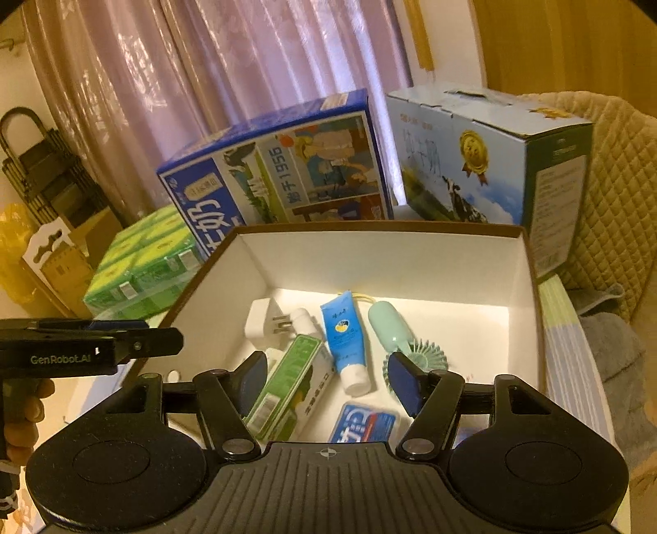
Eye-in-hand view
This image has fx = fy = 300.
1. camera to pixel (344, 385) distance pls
Pixel (344, 385) sits about 0.292 m away.
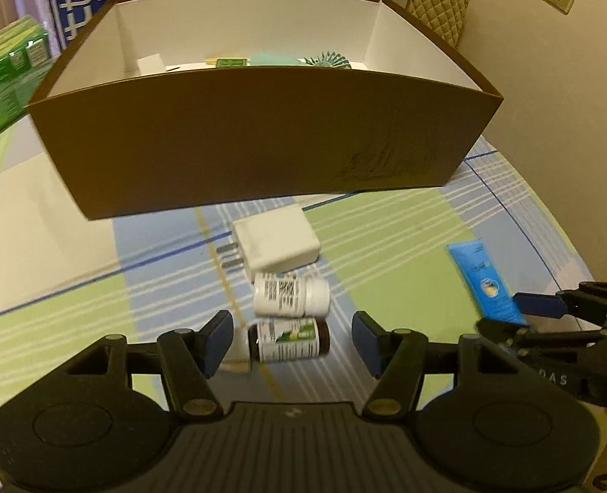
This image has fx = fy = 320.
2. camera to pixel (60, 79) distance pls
Pixel (60, 79) sits about 0.147 m away.
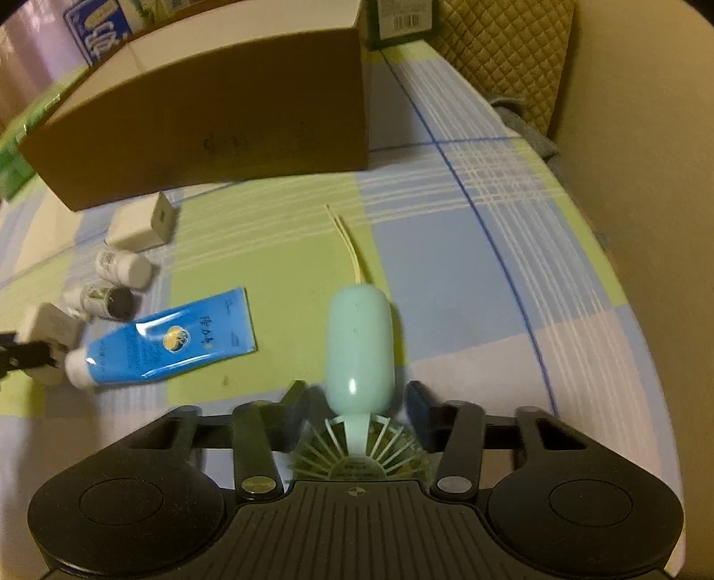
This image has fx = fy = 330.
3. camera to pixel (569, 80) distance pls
Pixel (569, 80) sits about 0.552 m away.
